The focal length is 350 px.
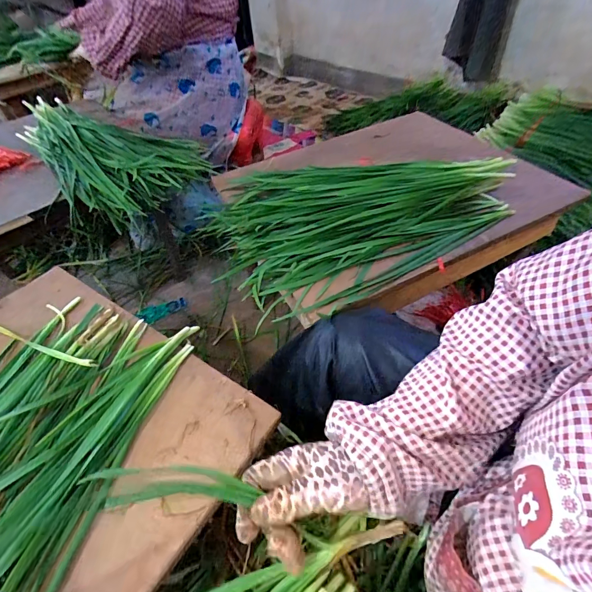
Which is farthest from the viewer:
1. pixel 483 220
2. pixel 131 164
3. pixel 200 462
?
pixel 131 164

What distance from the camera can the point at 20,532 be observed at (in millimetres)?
361

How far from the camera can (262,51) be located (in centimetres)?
238.8

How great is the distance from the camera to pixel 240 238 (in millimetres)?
617

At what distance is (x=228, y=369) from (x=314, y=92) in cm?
179.7

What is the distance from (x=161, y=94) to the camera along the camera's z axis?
100.5 cm

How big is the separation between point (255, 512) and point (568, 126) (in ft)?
5.113

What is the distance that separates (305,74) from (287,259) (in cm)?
196.9

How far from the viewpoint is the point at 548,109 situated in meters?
1.284

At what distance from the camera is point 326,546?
0.285 metres

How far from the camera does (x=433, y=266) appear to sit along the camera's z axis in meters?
0.556

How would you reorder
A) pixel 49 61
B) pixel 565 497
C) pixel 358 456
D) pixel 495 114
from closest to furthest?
pixel 565 497 < pixel 358 456 < pixel 49 61 < pixel 495 114

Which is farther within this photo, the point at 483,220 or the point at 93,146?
the point at 93,146

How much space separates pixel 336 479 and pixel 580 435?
0.165m

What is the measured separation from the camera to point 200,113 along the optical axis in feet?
3.417

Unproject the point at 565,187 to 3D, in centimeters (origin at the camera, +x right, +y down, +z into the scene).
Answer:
(49.5, -20.0, 64.7)

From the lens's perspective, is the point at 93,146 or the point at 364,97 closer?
the point at 93,146

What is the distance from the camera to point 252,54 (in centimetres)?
241.6

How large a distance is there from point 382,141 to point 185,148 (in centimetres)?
49.1

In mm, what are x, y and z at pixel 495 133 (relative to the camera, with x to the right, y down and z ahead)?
(658, -536, 1160)

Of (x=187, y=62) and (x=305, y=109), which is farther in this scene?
(x=305, y=109)

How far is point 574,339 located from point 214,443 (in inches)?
15.24

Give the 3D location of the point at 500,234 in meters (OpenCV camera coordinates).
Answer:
(0.343, -0.103, 0.589)
